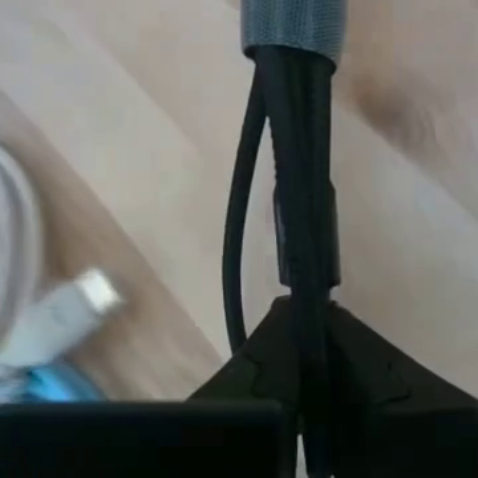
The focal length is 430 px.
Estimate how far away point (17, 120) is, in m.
0.193
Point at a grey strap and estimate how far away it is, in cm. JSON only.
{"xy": [292, 25], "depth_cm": 8.0}
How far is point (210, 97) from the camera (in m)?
0.153
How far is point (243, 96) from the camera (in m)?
0.147
